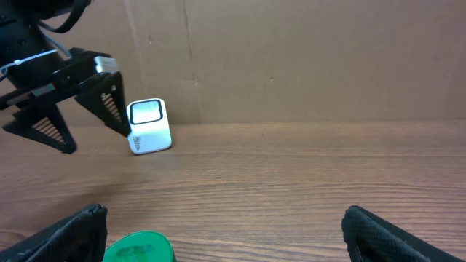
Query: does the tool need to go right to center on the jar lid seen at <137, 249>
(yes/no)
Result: no
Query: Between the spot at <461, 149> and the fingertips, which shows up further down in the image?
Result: In the image, the fingertips appear further down.
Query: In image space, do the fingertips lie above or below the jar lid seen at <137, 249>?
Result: In the picture, the fingertips are above the jar lid seen at <137, 249>.
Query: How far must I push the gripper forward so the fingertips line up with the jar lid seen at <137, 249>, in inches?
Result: About 2.8 in, forward only.
